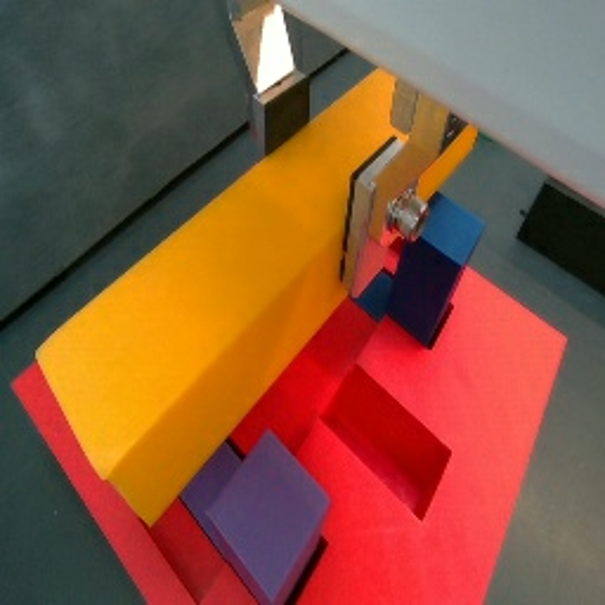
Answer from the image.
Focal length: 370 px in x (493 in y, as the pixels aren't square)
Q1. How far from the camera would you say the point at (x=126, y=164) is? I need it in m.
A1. It's about 0.324 meters away.

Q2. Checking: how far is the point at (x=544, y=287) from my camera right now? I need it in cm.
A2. I'd estimate 31.7 centimeters.

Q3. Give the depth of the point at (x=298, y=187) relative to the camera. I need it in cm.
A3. Looks like 12.7 centimeters.

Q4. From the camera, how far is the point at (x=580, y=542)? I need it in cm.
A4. About 22.3 centimeters.

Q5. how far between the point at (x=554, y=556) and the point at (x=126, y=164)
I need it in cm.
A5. I get 38.1 centimeters.

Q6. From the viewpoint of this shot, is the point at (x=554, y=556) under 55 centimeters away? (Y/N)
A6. Y.

